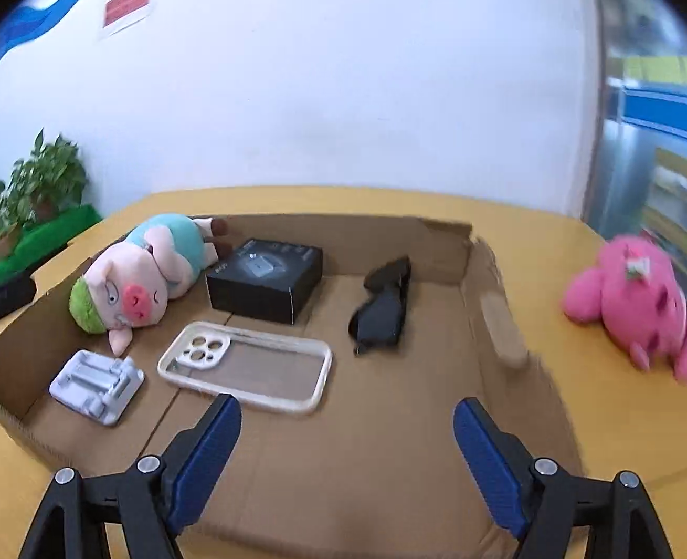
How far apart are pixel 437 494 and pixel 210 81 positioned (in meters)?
1.015

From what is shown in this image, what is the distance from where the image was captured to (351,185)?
85.9 cm

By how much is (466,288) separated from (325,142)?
0.618 metres

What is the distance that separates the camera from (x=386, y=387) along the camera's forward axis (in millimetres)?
248

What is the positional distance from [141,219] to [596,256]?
1.053 m

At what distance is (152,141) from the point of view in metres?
0.845

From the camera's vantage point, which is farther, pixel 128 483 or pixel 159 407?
pixel 159 407

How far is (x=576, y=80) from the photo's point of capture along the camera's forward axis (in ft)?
1.917

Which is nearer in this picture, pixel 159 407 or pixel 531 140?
pixel 159 407

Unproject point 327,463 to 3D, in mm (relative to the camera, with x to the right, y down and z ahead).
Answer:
(-11, 121, 189)

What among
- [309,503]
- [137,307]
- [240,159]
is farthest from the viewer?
[240,159]

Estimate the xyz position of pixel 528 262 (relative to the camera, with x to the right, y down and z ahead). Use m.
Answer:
(0.314, -0.035, 0.485)

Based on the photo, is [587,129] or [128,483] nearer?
[128,483]

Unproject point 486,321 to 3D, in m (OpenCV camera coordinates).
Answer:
(0.105, 0.029, 0.219)

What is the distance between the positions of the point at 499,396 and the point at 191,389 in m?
0.248

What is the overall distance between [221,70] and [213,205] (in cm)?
41.1

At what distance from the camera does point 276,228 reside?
39.2 centimetres

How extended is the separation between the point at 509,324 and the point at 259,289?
0.224 m

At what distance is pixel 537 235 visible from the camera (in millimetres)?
606

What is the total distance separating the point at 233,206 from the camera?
715 millimetres

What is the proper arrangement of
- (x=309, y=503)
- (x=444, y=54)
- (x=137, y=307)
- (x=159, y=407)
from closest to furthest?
(x=309, y=503) → (x=159, y=407) → (x=137, y=307) → (x=444, y=54)

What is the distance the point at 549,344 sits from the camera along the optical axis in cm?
30.2

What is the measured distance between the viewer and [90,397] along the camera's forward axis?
197 mm
